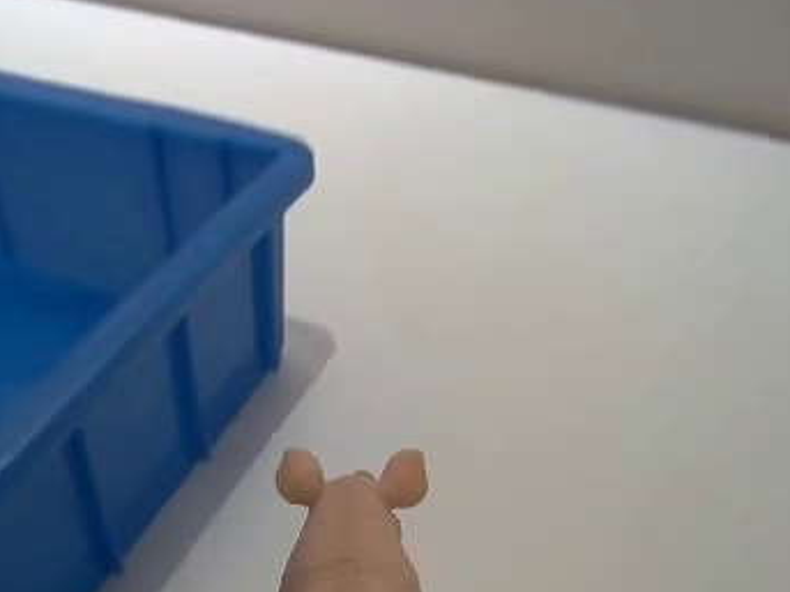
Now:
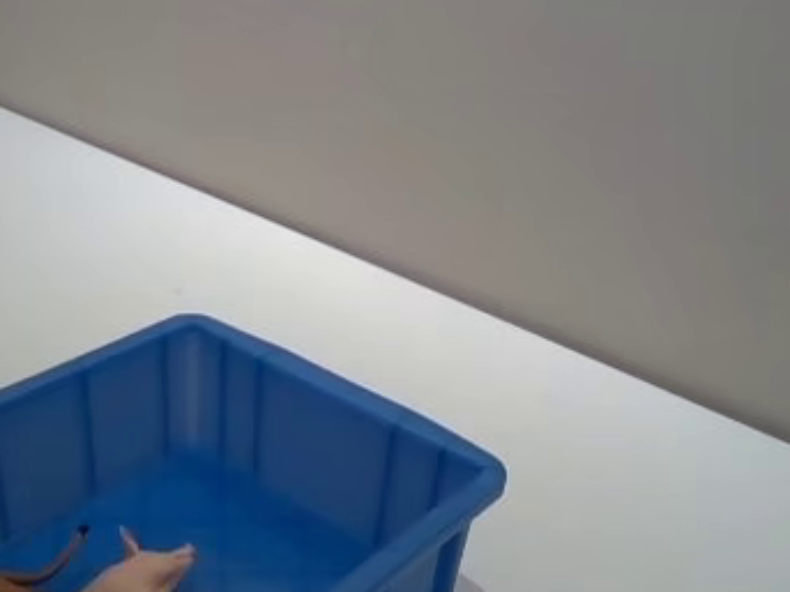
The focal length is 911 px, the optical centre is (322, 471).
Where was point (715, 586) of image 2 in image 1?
[586, 266]
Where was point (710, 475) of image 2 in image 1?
[553, 156]
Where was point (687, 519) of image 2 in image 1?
[539, 205]
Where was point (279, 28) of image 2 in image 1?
out of view
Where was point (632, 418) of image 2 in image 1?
[453, 115]
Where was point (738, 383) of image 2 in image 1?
[562, 52]
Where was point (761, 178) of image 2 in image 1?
out of view
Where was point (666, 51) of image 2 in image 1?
out of view
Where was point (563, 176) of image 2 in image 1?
out of view
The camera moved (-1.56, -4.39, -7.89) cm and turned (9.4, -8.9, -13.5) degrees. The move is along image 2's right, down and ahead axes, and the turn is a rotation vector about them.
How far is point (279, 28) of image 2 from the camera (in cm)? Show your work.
Same point in image 1: out of view, so can't triangulate
Depth ≈ 64.9 cm
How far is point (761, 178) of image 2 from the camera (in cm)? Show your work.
Same point in image 1: out of view, so can't triangulate
Depth ≈ 48.4 cm
